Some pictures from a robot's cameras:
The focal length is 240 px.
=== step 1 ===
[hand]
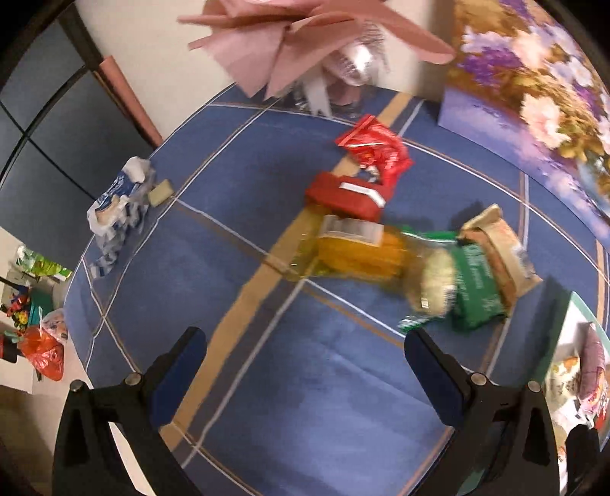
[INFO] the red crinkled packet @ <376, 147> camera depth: 21.3 centimetres
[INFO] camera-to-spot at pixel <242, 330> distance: 21.1 centimetres
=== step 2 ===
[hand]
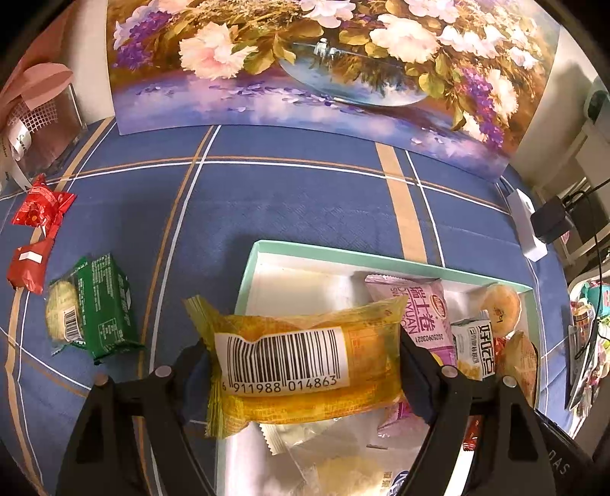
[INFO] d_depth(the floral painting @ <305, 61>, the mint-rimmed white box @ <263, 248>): 3.0 centimetres
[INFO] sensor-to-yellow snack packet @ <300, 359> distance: 8.0 centimetres
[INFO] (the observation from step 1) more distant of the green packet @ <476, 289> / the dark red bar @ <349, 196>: The dark red bar
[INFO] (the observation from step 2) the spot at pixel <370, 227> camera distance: 20.1 centimetres
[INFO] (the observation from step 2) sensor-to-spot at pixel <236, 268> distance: 16.8 centimetres
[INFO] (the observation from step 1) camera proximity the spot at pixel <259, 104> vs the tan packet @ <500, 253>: The tan packet @ <500, 253>
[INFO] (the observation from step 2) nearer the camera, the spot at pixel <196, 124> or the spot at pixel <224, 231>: The spot at pixel <224, 231>
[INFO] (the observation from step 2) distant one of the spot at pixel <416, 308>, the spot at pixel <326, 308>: The spot at pixel <326, 308>
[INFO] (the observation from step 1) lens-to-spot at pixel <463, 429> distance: 4.3 centimetres
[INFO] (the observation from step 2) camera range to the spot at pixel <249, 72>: 18.7 centimetres
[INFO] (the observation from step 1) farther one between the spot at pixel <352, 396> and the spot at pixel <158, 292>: The spot at pixel <158, 292>
